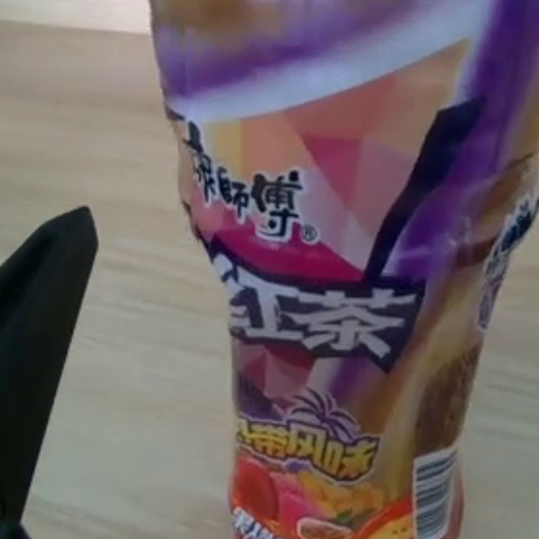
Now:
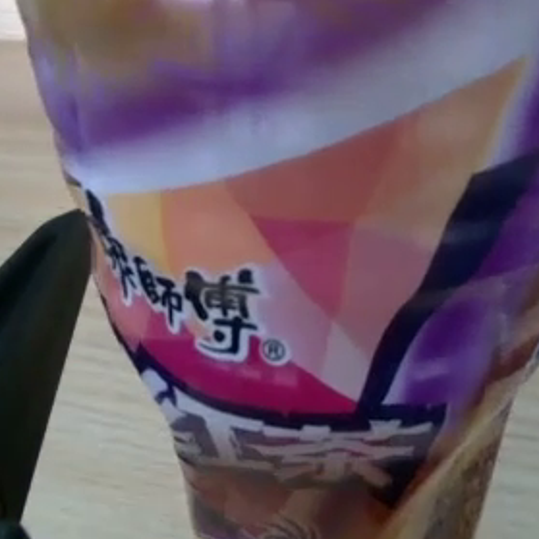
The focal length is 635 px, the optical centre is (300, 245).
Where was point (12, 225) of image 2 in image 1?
[68, 193]
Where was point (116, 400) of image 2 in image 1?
[160, 346]
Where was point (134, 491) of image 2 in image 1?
[174, 420]
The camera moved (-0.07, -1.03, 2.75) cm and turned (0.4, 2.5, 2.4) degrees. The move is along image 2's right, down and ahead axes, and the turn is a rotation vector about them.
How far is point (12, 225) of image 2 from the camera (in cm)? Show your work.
In image 1: (68, 193)
Lens distortion: small
Without the rotation = (68, 193) rotated by (-0.4, -2.5, -2.4) degrees = (34, 207)
Shift in x = 34 − 12 = 22 px
Pixels from centre = 34 − 300 = -266 px
Depth = (focal length × move right − pixels from centre × move ahead) ÷ shift = (635 × (-0.07) − (-266) × 2.75) ÷ 22 = (-44.45 − (-731.5)) ÷ 22 = 687.05 ÷ 22 = 31.2 cm
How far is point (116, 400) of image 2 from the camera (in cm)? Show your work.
In image 1: (160, 346)
Lens distortion: small
Without the rotation = (160, 346) rotated by (-0.4, -2.5, -2.4) degrees = (135, 358)
Shift in y = 358 − 400 = -42 px
Pixels from centre = 358 − 245 = 113 px
Depth = (focal length × move down − pixels from centre × move ahead) ÷ shift = (635 × (-1.03) − 113 × 2.75) ÷ (-42) = (-654.05 − 310.75) ÷ (-42) = -964.8 ÷ (-42) = 23.0 cm
